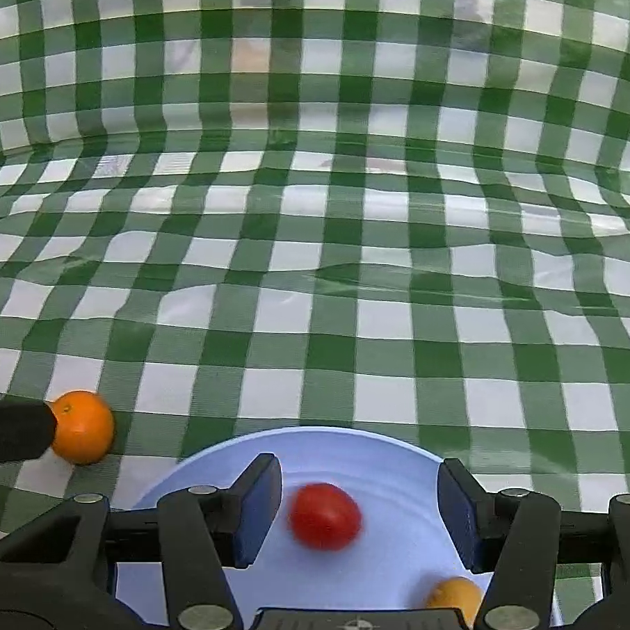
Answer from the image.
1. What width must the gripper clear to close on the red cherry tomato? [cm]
3.3 cm.
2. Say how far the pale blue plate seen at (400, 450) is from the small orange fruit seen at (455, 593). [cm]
7.1 cm.
